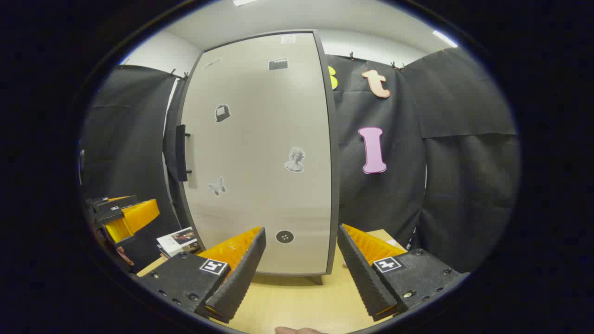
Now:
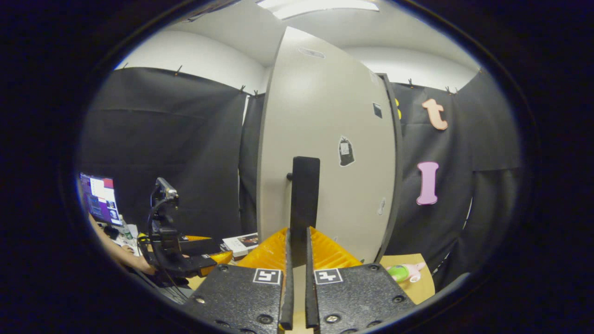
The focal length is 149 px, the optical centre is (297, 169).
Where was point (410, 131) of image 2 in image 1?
[348, 98]
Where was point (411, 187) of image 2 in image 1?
[354, 155]
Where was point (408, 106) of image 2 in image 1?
[346, 75]
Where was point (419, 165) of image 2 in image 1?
[360, 130]
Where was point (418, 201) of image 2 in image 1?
[365, 170]
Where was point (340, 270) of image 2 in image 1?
on the gripper
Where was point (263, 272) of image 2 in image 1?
on the gripper
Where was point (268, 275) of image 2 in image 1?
on the gripper
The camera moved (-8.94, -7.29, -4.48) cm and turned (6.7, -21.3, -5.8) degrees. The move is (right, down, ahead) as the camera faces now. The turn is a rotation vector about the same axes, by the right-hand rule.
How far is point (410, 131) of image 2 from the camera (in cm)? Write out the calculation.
Match in image 1: (348, 98)
Lens distortion: too large to triangulate
Depth by eye ≈ 60.3 cm
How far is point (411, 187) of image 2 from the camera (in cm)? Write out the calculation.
Match in image 1: (354, 155)
Lens distortion: too large to triangulate
Depth by eye ≈ 58.8 cm
